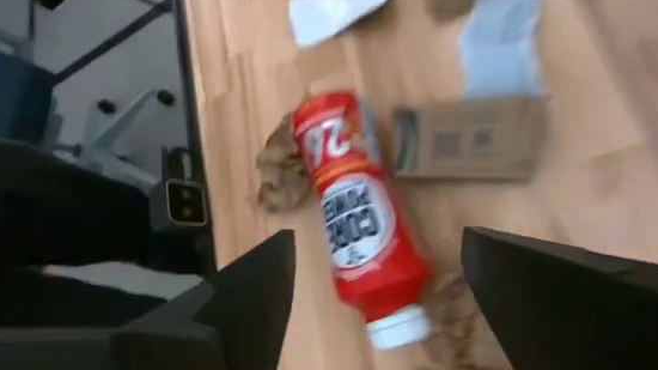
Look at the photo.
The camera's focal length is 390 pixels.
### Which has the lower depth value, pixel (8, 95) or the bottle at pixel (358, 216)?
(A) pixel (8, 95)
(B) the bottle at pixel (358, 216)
(B) the bottle at pixel (358, 216)

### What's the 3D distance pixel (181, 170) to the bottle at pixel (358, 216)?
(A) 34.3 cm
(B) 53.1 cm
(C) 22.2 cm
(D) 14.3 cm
(C) 22.2 cm

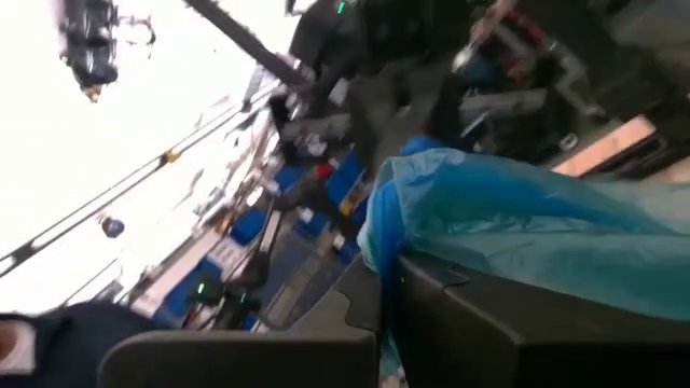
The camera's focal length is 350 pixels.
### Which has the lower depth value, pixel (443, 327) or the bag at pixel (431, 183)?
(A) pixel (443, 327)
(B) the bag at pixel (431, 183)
(A) pixel (443, 327)

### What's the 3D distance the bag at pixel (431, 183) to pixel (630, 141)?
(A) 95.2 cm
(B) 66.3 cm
(B) 66.3 cm

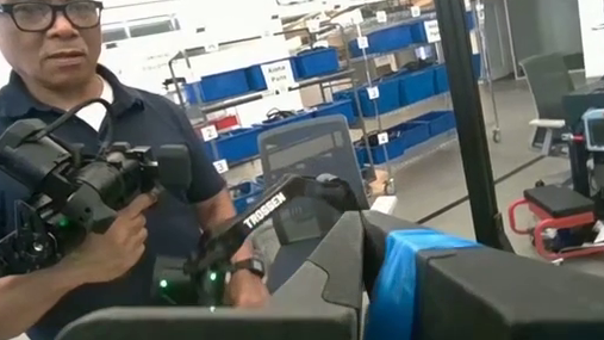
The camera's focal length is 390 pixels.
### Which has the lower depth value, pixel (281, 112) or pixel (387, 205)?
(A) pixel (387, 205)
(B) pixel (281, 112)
(A) pixel (387, 205)

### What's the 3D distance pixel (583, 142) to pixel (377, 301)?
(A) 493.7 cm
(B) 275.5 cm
(B) 275.5 cm

